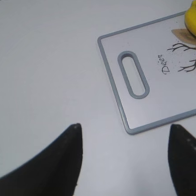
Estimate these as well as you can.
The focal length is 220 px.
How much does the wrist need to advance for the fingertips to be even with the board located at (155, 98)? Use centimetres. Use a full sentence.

Looking down the gripper's axis, the fingertips are behind the board located at (155, 98) by 26.2 cm.

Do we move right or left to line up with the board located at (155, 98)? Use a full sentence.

Compared with the jaws, the board located at (155, 98) is off to the right.

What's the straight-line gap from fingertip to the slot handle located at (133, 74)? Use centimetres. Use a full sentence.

From the end effector fingertips to the slot handle located at (133, 74) it is 31.2 cm.

